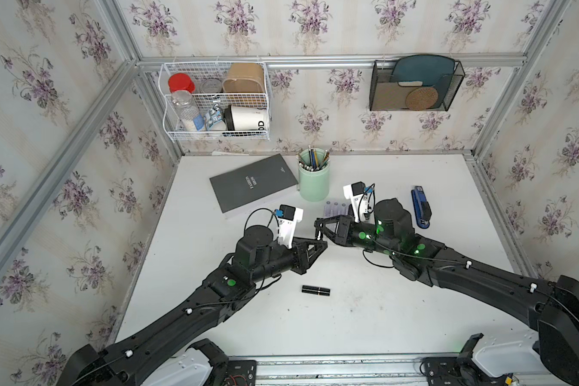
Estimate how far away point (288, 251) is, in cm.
67.7
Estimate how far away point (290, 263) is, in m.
0.672
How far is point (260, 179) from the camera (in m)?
1.096
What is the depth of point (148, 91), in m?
1.012
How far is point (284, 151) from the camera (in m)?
1.266
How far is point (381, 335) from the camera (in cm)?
80.7
